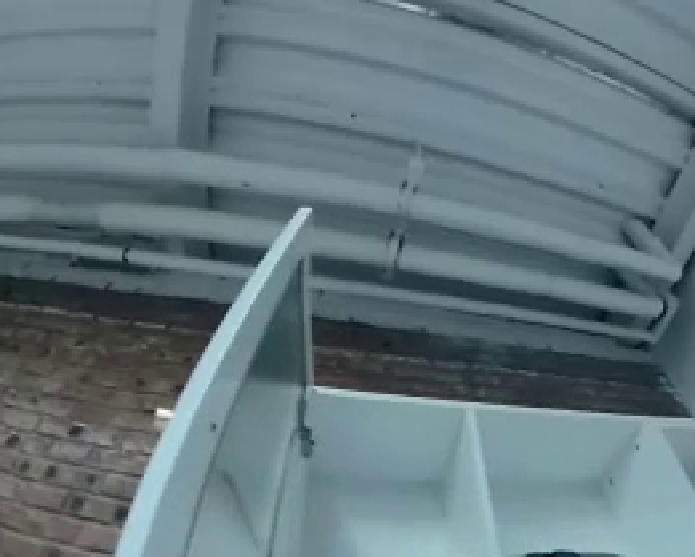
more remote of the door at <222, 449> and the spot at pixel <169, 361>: the spot at pixel <169, 361>
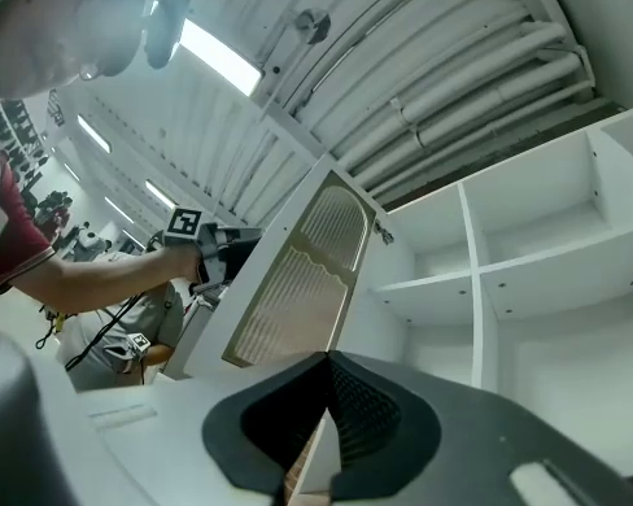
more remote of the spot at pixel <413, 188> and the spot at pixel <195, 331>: the spot at pixel <195, 331>
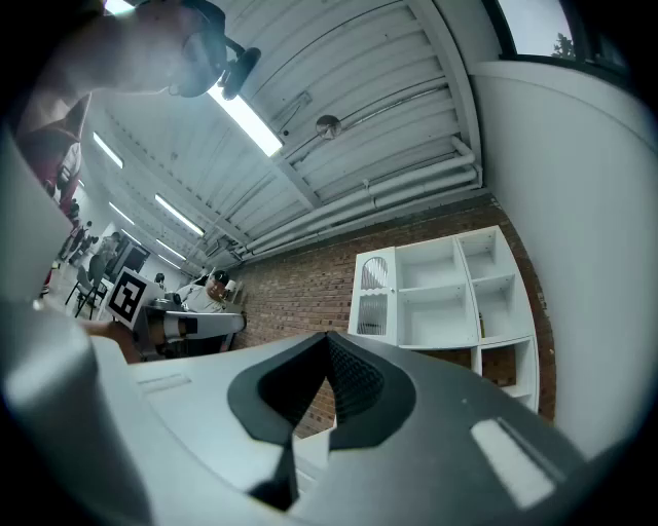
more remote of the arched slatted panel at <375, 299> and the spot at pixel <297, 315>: the spot at pixel <297, 315>
